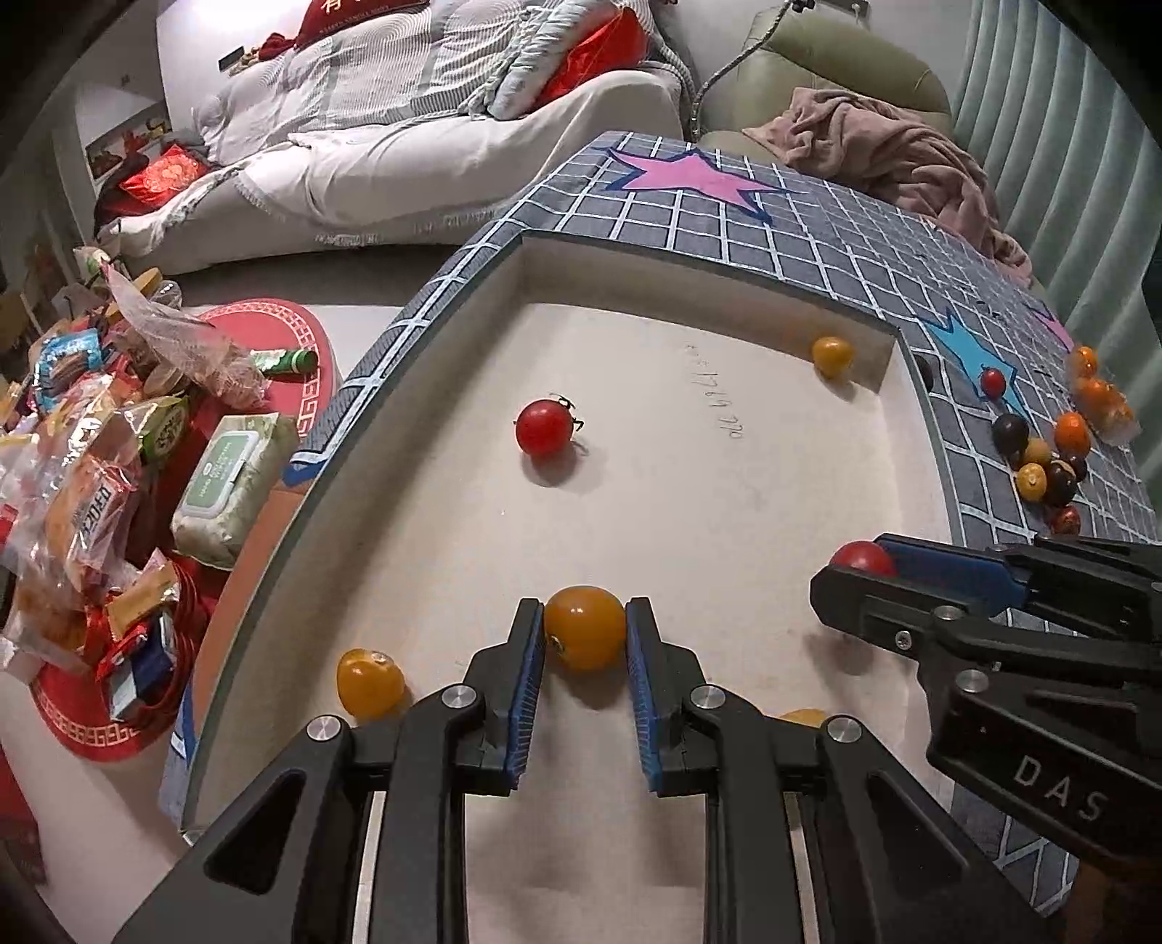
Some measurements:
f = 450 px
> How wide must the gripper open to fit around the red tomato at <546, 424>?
Around 2.1 cm, I'd say.
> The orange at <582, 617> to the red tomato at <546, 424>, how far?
Best guess: 6.9 cm.
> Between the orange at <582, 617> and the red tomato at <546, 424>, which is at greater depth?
The red tomato is the more distant one.
